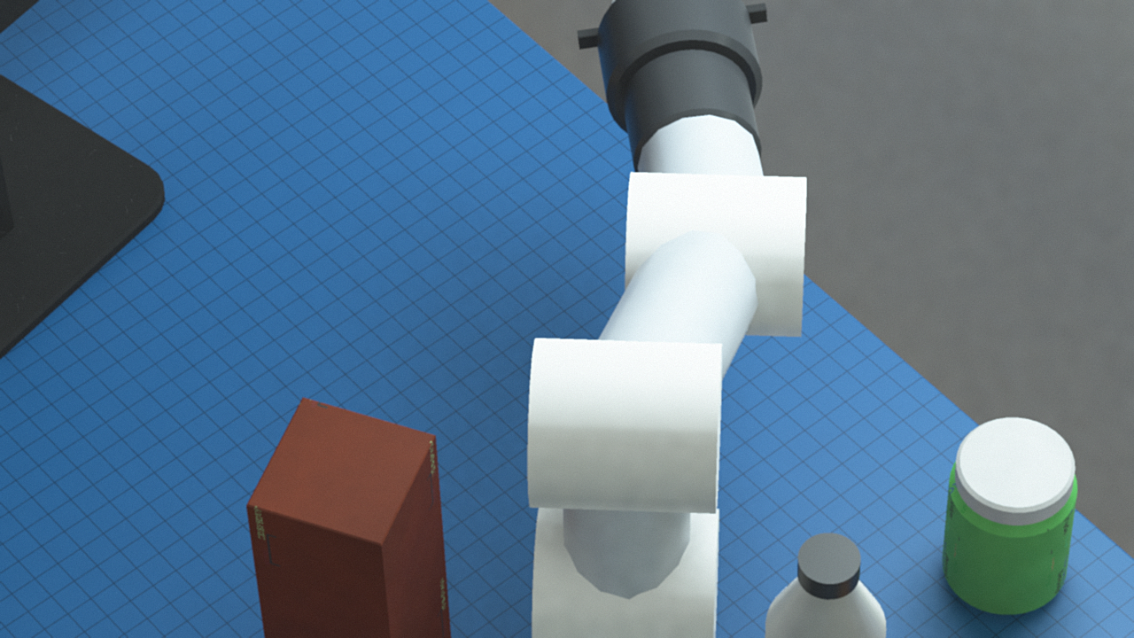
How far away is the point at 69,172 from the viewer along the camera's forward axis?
2.32 m

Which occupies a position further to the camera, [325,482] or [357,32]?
[357,32]

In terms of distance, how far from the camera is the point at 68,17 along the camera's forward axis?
95.00 inches

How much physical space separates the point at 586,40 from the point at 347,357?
0.24m

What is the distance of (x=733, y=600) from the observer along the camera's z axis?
2.14 meters

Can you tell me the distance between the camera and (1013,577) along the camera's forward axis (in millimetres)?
2094

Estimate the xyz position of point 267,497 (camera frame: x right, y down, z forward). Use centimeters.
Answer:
(-14.5, 8.6, 194.6)

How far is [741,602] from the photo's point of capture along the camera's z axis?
2.14 metres

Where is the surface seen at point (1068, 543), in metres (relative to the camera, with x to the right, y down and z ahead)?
(0.262, 0.117, 2.105)

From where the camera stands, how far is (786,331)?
2.00 m

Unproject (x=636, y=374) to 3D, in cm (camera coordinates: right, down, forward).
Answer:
(3.2, 2.6, 187.0)

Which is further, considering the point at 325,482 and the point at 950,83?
the point at 950,83

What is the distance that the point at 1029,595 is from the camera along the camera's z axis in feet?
6.92

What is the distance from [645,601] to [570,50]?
1273 millimetres

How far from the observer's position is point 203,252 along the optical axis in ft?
7.53

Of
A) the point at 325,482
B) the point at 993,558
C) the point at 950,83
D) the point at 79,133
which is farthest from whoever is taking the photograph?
the point at 950,83

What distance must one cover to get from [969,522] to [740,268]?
0.671 ft

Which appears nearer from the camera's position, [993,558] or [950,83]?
[993,558]

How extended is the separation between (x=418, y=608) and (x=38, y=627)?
0.767 ft

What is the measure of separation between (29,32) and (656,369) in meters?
0.67

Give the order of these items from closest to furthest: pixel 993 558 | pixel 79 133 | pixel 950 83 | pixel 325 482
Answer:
pixel 325 482 < pixel 993 558 < pixel 79 133 < pixel 950 83

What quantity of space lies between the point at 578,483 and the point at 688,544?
95 mm

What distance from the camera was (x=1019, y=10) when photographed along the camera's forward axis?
8.564 ft
